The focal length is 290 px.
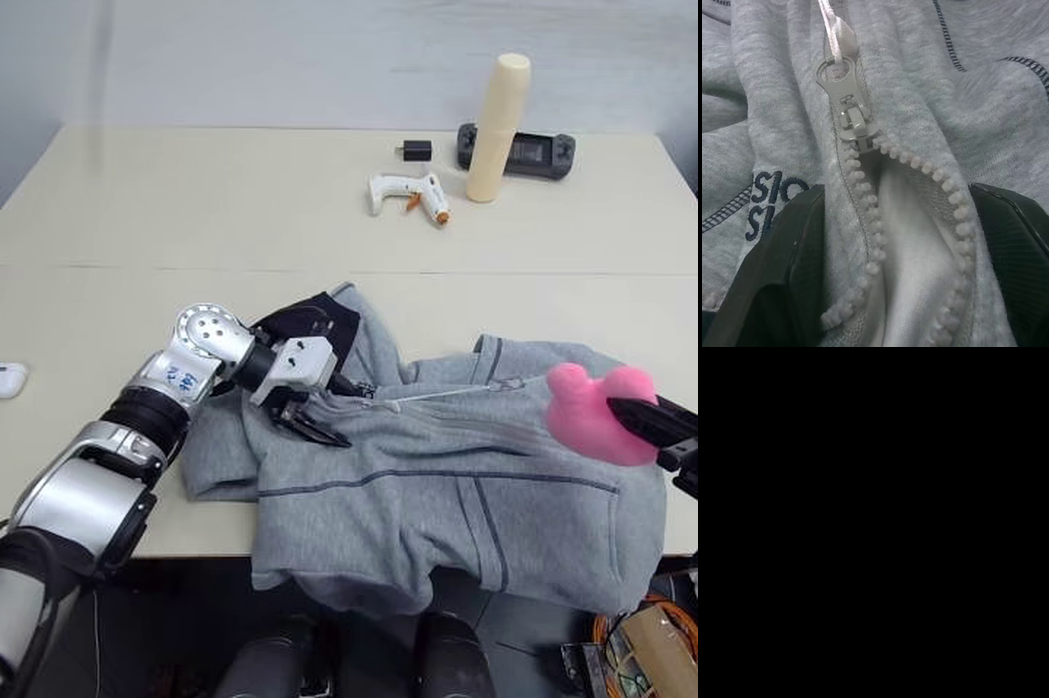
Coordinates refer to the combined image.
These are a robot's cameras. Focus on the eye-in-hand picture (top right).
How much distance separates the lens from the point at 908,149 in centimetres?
8.5

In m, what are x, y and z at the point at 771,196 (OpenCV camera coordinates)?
(-0.034, 0.008, 0.092)

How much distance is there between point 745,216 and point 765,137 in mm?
28

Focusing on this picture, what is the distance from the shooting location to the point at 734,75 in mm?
112

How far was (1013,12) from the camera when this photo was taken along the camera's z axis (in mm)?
137

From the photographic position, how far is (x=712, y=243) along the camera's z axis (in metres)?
0.09

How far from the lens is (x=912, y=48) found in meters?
0.12

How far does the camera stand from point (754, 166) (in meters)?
0.10

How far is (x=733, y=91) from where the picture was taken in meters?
0.11

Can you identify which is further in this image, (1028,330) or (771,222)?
(771,222)

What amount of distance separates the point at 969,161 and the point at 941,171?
0.03m

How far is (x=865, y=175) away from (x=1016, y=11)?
0.12m

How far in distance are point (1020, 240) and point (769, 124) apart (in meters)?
0.09

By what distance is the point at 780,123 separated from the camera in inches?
3.99

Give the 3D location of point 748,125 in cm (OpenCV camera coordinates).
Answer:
(-4.7, -1.8, 10.4)

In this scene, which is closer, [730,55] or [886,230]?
[886,230]
